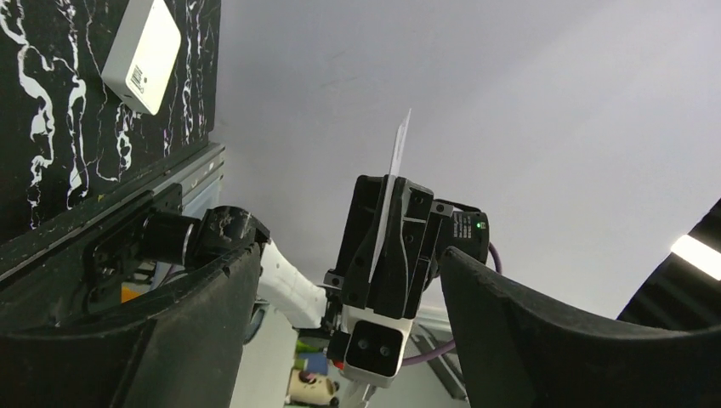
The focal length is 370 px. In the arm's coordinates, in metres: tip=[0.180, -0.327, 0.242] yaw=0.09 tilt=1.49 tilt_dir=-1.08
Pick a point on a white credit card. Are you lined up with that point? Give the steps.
White credit card: pixel (386, 195)
Spot straight below the gripper: left of the picture
Error right in the picture ≈ -0.016 m (as if seen from straight overhead; perspective puts the point's pixel right of the landing spot)
Error up in the picture ≈ -0.099 m
Picture right, in the arm's axes = (cos(yaw), sin(yaw)) = (cos(0.09), sin(0.09)) = (0.996, 0.090)
Picture up, in the arm's axes = (-sin(yaw), cos(yaw)) = (-0.090, 0.996)
Move = error right × picture right + error up × picture up = -0.016 × (0.996, 0.090) + (-0.099) × (-0.090, 0.996) = (-0.007, -0.100) m
Goal = tip + move = (0.180, -0.327) + (-0.007, -0.100) = (0.173, -0.427) m
Length of the move = √((-0.007)² + (-0.100)²) = 0.100 m
Lined up (within 0.02 m)? 0.100 ≥ 0.02, so no
